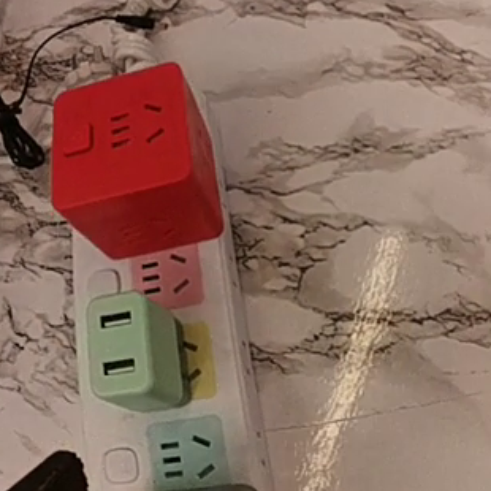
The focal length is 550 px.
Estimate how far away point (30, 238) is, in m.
0.297
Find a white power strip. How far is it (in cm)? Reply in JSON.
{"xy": [125, 466], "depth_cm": 21.0}
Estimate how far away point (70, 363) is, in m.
0.263
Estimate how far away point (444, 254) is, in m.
0.267
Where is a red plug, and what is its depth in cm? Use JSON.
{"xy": [133, 165], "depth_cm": 20.2}
